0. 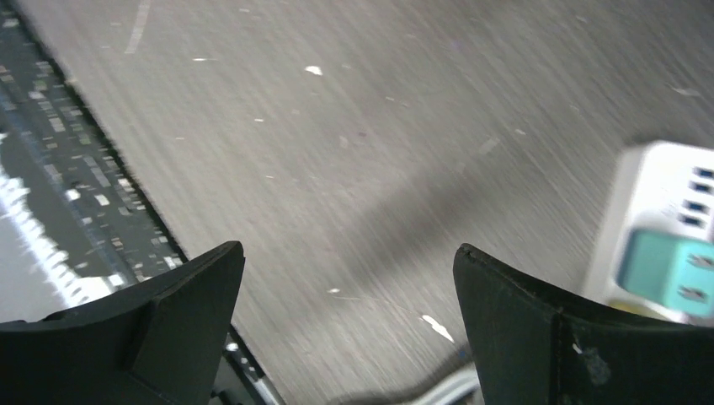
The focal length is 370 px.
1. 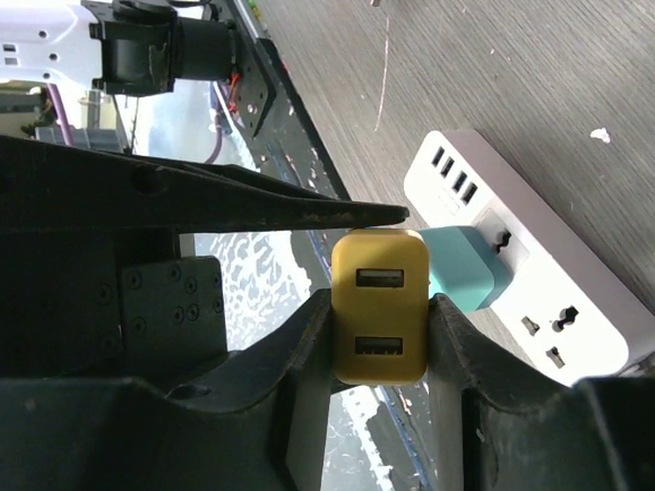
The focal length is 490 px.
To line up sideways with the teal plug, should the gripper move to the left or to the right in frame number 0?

right

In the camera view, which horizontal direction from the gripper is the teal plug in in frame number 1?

right

